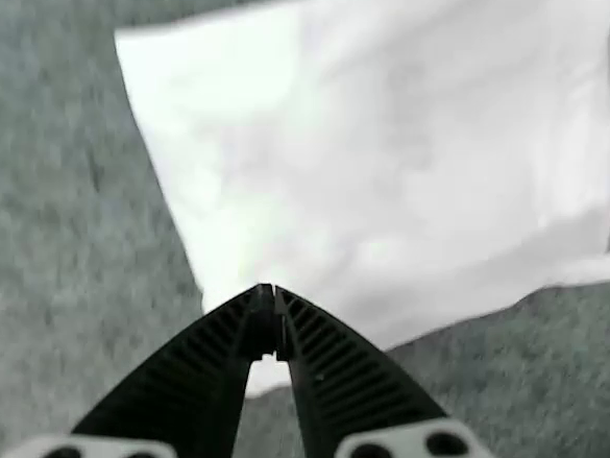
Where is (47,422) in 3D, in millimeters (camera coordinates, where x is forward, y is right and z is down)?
(209, -114, 85)

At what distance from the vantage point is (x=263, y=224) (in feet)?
0.638

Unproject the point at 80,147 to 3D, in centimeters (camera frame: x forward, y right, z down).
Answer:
(18.1, -8.7, -3.1)

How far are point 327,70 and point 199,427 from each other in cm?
14.1

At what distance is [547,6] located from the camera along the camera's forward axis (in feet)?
0.614

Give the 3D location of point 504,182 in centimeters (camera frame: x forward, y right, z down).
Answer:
(20.2, 8.3, -2.0)

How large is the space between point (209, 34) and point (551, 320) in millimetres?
192

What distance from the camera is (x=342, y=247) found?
20.0cm

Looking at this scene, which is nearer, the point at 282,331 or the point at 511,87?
the point at 282,331

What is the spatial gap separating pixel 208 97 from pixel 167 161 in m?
0.030

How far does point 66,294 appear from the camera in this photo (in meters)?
0.196

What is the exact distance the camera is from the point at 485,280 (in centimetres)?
21.2

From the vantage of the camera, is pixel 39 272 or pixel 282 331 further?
pixel 39 272

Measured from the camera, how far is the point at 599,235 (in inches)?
8.43

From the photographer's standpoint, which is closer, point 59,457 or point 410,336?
point 59,457

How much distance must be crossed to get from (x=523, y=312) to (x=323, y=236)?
0.099 metres

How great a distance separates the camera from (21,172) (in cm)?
18.2

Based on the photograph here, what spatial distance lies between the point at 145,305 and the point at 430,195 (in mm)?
128

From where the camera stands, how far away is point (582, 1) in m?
0.188

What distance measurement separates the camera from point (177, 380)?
9.3 cm

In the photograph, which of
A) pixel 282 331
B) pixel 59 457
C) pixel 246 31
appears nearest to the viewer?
pixel 59 457

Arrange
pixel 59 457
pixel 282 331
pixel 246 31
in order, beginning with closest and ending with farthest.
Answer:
pixel 59 457
pixel 282 331
pixel 246 31

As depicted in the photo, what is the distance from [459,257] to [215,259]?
104 mm
